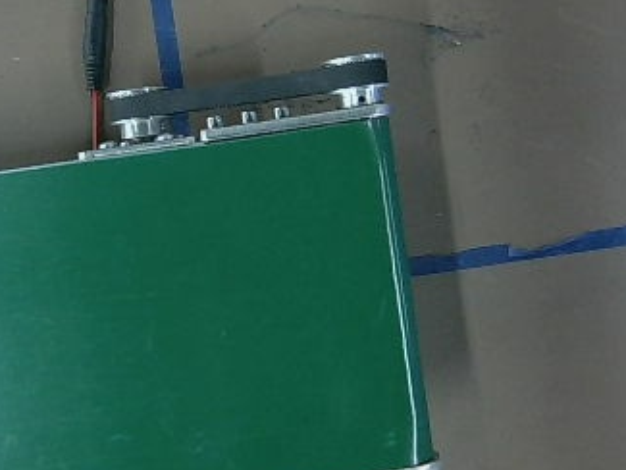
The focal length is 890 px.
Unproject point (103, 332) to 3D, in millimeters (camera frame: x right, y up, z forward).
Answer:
(-90, -42, 377)

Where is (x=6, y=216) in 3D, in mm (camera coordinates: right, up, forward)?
(-129, 8, 368)

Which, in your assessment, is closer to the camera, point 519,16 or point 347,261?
point 347,261

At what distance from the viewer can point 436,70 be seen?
17.53 inches

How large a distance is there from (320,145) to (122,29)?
0.407ft

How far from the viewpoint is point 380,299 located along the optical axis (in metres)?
0.388

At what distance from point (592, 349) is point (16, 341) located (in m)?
0.285

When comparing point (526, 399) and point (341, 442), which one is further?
point (526, 399)

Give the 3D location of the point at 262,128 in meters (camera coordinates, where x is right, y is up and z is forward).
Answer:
(-0.021, 0.045, 0.374)

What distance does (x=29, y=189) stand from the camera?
0.368 meters

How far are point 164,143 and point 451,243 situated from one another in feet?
0.524

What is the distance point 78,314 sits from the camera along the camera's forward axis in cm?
37.5

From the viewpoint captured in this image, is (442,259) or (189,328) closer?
(189,328)

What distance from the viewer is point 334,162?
379mm

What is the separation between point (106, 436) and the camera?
38.0cm

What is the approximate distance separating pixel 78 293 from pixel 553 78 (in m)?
0.255

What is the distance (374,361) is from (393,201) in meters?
0.070

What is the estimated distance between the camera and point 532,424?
1.539 ft

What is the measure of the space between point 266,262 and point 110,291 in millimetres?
68

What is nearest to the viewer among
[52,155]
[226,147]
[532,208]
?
[226,147]

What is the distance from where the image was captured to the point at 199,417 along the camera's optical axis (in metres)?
0.384

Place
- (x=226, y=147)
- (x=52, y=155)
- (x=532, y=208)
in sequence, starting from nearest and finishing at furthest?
(x=226, y=147)
(x=52, y=155)
(x=532, y=208)

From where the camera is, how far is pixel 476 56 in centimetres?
44.7
